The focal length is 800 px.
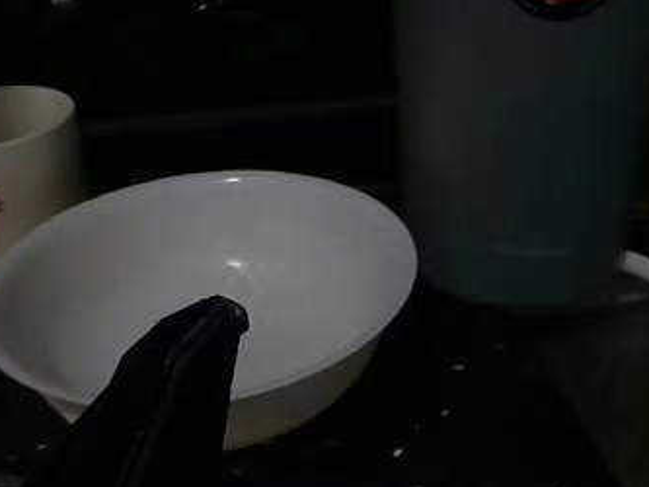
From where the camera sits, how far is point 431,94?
32.0 centimetres

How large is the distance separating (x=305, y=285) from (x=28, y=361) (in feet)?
0.358

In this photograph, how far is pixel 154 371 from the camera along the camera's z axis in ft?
0.294

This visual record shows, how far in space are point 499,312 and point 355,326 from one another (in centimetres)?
8.0

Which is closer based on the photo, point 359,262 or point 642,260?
point 359,262

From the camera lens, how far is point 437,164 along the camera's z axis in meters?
0.336

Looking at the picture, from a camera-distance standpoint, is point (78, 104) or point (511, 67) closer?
point (511, 67)

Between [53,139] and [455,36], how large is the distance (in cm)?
17.7

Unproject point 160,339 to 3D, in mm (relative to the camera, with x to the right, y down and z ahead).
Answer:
(-19, 11, 96)

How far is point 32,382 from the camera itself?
0.839 feet

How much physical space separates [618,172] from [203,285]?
0.601 feet

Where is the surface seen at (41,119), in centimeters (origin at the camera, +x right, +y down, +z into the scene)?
(-12.9, -5.8, 37.8)

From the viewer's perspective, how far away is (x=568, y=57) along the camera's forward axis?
0.287 metres

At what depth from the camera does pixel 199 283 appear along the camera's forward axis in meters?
0.349

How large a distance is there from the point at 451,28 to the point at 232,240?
13.2 cm

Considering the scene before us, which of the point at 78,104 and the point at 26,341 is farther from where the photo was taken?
the point at 78,104

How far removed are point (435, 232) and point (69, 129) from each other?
0.168 m

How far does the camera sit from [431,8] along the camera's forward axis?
0.982 feet

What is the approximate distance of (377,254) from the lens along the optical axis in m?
0.321

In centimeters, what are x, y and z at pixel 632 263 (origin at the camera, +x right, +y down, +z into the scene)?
(15.5, 1.1, 38.9)

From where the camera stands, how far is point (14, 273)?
0.312 metres
